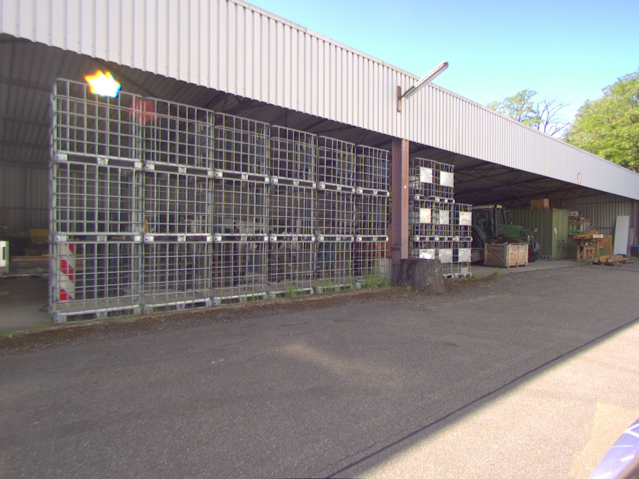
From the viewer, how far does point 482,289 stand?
33.3 ft

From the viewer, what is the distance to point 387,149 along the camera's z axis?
10.2 metres

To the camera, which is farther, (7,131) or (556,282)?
(7,131)

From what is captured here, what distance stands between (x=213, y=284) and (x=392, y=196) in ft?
17.6

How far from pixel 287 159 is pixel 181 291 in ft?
12.1

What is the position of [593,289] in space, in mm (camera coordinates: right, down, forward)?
(7189, 1264, 10435)

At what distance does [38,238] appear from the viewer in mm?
15186

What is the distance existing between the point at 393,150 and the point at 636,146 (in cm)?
3577

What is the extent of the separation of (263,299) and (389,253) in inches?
177

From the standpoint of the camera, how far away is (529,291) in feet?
32.5

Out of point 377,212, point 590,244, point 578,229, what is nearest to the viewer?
point 377,212

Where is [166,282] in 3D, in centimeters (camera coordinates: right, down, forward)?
(-298, 80, 774)

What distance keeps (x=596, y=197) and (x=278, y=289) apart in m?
31.0

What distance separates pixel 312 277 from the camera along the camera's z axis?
9042 millimetres

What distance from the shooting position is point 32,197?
56.2 feet

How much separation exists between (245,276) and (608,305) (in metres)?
7.74

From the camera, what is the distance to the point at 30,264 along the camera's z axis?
10.9m

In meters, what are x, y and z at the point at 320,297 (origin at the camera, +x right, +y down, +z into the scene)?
(0.01, 1.20, 8.45)

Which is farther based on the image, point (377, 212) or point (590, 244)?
point (590, 244)

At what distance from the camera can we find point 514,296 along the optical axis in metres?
9.07

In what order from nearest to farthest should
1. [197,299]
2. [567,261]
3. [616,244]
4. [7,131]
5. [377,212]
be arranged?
[197,299], [377,212], [7,131], [567,261], [616,244]

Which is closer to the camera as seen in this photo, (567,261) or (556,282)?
(556,282)

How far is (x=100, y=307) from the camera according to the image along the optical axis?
20.5 feet
